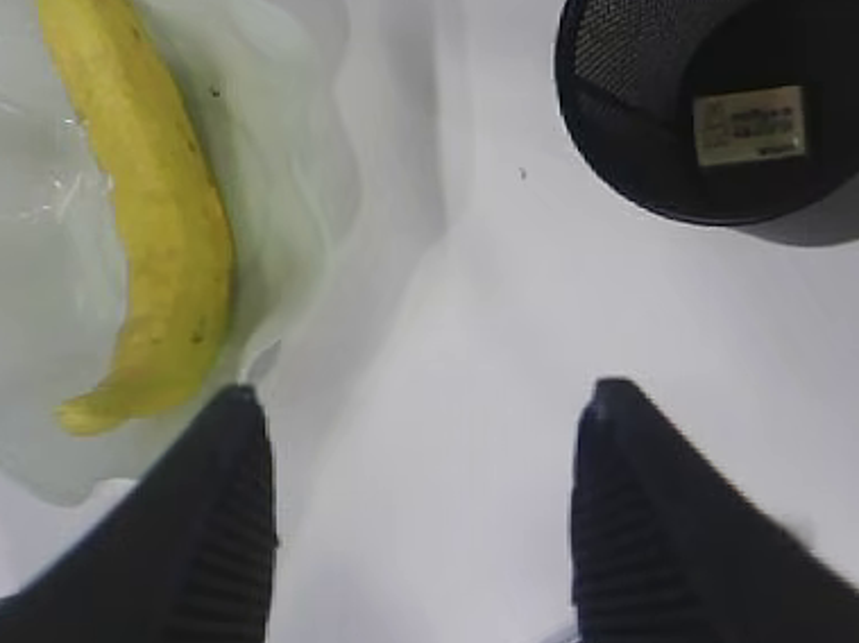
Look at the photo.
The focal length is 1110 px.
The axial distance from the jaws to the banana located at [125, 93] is 31.0cm.
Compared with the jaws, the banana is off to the left.
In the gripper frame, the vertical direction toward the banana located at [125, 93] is down.
